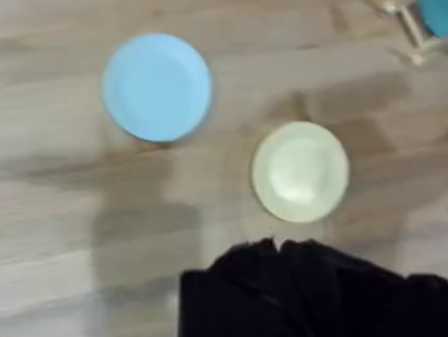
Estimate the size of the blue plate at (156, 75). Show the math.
Real size ≈ 11.6 cm
Edges: (104, 87), (211, 87)
Apparent size = 211 - 104 = 107 px
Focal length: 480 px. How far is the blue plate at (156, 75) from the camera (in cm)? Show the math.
Depth = focal length * real size / apparent size = 480 * 11.6 / 107 = 52.0 cm
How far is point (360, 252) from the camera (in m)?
0.566
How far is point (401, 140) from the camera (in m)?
0.570
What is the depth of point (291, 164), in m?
0.544
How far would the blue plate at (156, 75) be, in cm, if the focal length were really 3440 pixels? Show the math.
Depth = focal length * real size / apparent size = 3440 * 11.6 / 107 = 372.9 cm
